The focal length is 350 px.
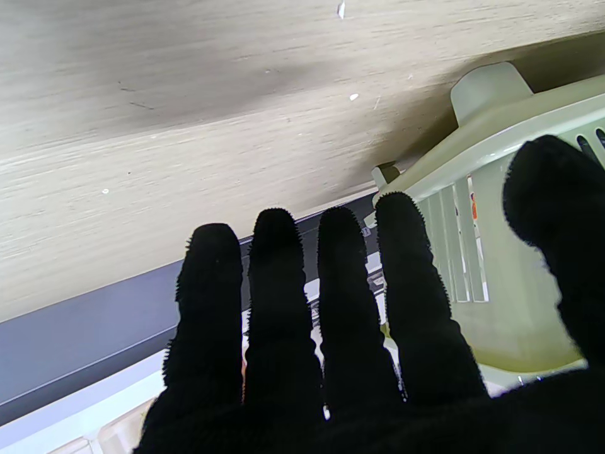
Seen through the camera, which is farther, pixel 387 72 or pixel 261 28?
pixel 387 72

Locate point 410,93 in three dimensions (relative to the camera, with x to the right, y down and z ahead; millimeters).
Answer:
(76, -94, 234)

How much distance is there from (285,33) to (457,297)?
231 mm

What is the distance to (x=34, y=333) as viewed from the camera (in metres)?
0.528

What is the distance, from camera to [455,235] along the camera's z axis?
27.1cm

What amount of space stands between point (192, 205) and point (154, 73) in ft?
0.595

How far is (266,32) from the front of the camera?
13.1cm

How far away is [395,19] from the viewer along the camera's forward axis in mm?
148

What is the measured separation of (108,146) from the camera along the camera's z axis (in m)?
0.171

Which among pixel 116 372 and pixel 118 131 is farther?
pixel 116 372

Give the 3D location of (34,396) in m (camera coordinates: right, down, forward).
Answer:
(-0.369, 0.235, 0.515)

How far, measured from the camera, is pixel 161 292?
0.586 meters

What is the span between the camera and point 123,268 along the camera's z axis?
17.93 inches

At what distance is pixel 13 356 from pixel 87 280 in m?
0.186

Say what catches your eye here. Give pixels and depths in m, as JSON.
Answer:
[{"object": "rack", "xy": [514, 286], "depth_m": 0.211}]

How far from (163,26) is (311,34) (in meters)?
0.057

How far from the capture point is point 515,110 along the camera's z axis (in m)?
0.210

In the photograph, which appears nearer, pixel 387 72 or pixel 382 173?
pixel 387 72
